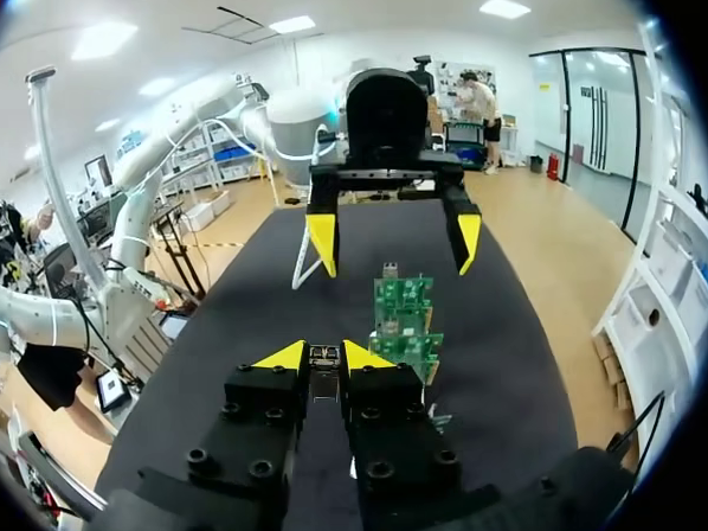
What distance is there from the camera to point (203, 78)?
3.14 metres

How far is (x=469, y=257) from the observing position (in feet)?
0.50

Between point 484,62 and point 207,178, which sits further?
point 207,178

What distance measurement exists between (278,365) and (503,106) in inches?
193.42

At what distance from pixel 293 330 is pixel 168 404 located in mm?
260

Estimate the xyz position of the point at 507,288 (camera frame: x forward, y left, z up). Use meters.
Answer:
(0.425, -0.302, -0.049)

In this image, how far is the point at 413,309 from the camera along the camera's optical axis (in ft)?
0.95

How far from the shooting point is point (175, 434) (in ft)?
0.76

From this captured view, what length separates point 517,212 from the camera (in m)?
2.16

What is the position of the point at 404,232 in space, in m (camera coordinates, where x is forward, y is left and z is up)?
(0.628, -0.129, 0.082)

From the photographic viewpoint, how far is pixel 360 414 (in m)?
0.07

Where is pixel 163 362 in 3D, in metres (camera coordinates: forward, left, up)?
(0.341, 0.346, -0.188)

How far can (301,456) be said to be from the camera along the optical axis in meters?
0.23

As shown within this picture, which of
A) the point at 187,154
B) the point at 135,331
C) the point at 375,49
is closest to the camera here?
the point at 135,331

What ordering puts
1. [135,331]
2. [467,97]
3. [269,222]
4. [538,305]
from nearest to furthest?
[135,331] → [269,222] → [538,305] → [467,97]

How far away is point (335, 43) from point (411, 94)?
4376 millimetres

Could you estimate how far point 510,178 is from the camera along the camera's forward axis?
2.96 metres

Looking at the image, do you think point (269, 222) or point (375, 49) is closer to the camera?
point (269, 222)

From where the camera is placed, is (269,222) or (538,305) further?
(538,305)

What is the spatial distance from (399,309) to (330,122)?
0.876ft

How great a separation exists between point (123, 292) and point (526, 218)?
112.93 inches

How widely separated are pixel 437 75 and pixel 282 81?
262.3 cm

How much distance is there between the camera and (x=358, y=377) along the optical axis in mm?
81
